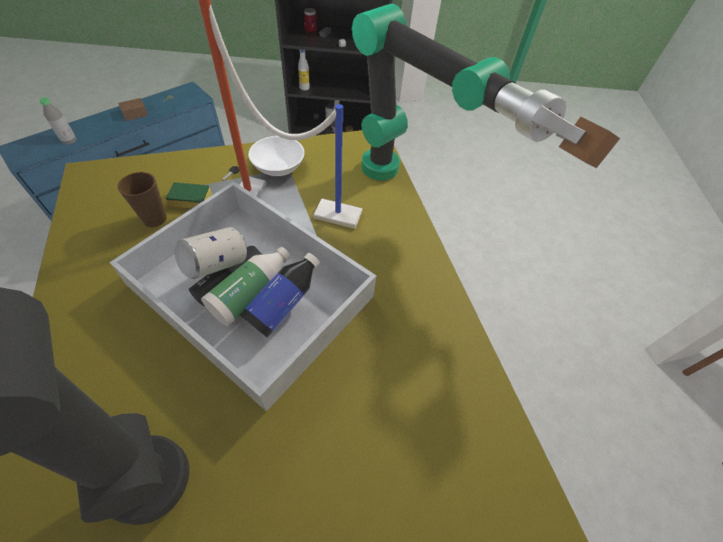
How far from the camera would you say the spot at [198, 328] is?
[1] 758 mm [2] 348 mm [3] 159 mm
[1]
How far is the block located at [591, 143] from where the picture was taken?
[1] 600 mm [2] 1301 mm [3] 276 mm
[1]
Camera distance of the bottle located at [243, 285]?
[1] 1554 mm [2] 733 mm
[2]
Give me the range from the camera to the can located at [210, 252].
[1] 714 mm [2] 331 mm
[1]
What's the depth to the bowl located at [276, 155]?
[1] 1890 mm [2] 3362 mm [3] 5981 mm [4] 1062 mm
[4]
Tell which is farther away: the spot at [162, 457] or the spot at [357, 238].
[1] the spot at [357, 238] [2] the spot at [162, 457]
[1]
